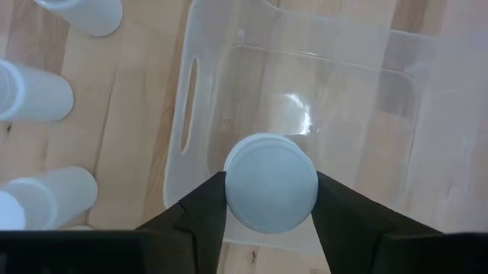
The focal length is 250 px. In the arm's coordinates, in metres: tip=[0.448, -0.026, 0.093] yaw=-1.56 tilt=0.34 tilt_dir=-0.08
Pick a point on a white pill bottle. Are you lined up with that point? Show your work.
White pill bottle: at (271, 183)
Spot straight below the gripper: (267, 181)
Offset right in the image ≈ 0.000 m
Offset up in the image ≈ 0.002 m
Image right, in the arm's axes = (cos(yaw), sin(yaw)) = (cos(-1.56), sin(-1.56)) = (0.011, -1.000)
Image up, in the arm's axes = (-sin(yaw), cos(yaw)) = (1.000, 0.011)
Move = offset right × image right + offset up × image up = 0.000 × (0.011, -1.000) + 0.002 × (1.000, 0.011) = (0.002, 0.000) m
Goal = tip + move = (0.448, -0.026) + (0.002, 0.000) = (0.450, -0.026) m
Length of the move = √(0.002² + 0.000²) = 0.002 m
Lined up (within 0.02 m)? 0.002 < 0.02, so yes
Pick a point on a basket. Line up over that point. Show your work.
Basket: at (306, 121)
Spot straight below the gripper: (267, 181)
Offset right in the image ≈ 0.045 m
Offset up in the image ≈ 0.032 m
Image right, in the arm's axes = (cos(yaw), sin(yaw)) = (cos(-1.56), sin(-1.56)) = (0.011, -1.000)
Image up, in the arm's axes = (-sin(yaw), cos(yaw)) = (1.000, 0.011)
Move = offset right × image right + offset up × image up = 0.045 × (0.011, -1.000) + 0.032 × (1.000, 0.011) = (0.032, -0.045) m
Goal = tip + move = (0.448, -0.026) + (0.032, -0.045) = (0.480, -0.071) m
Length of the move = √(0.032² + (-0.045)²) = 0.055 m
Already lined up (within 0.02 m)? 0.055 ≥ 0.02, so no
